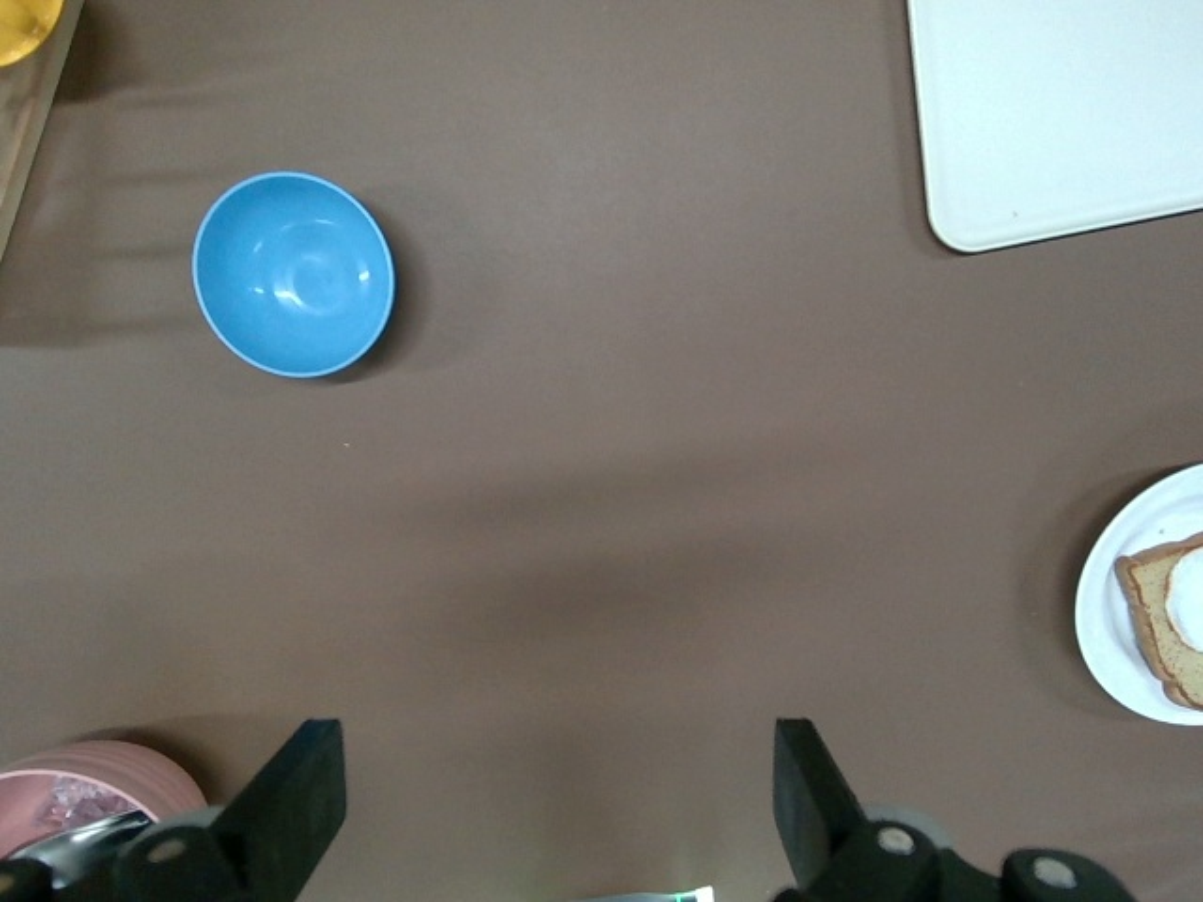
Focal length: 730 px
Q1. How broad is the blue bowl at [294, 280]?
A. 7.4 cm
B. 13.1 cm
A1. B

